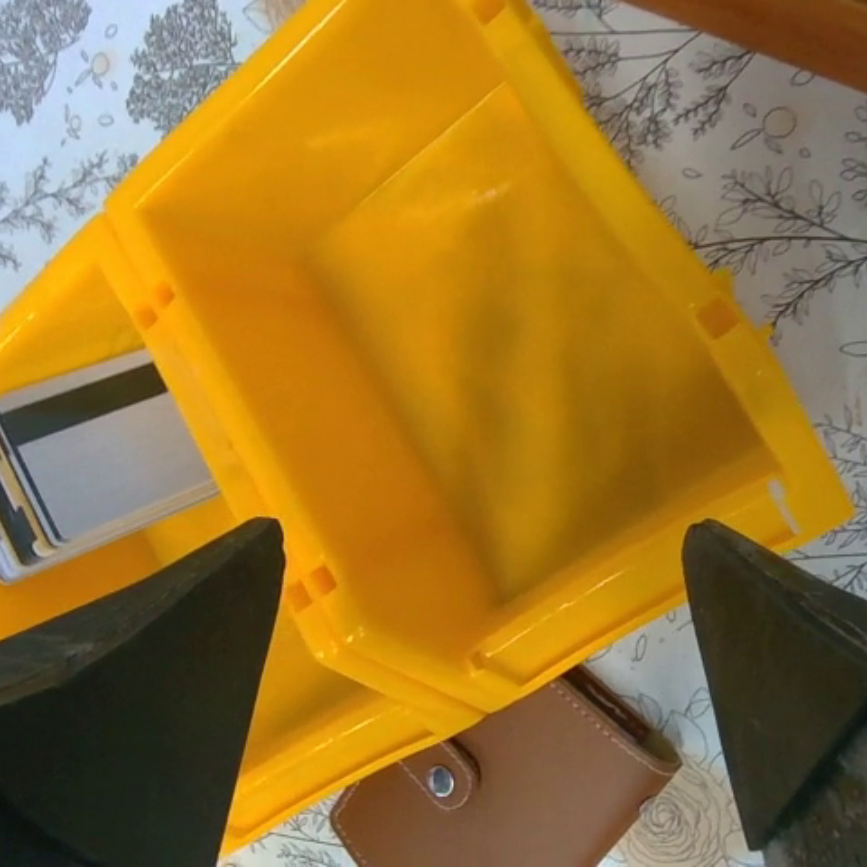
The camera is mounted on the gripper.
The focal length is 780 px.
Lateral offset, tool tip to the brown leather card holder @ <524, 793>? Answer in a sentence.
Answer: The sideways correction needed to align the end effector with the brown leather card holder @ <524, 793> is 0.013m to the right.
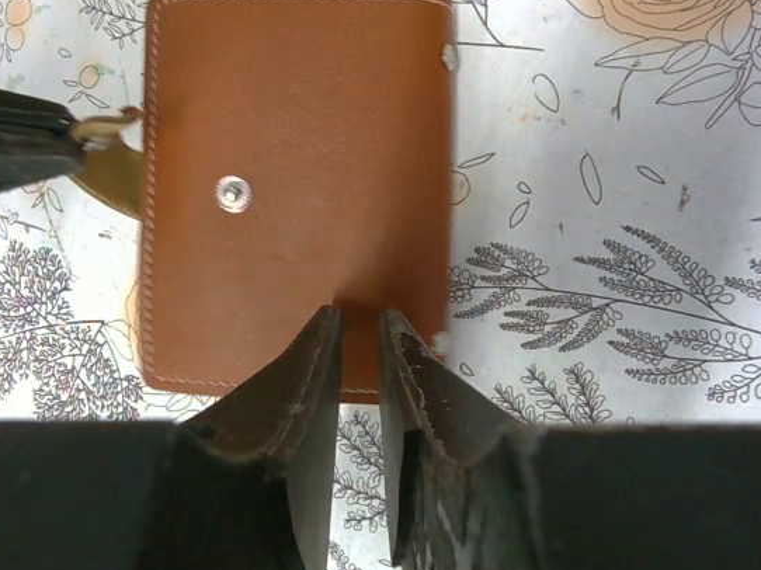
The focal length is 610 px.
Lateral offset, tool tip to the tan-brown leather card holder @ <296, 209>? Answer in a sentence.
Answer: The sideways correction needed to align the end effector with the tan-brown leather card holder @ <296, 209> is 0.016m to the left.
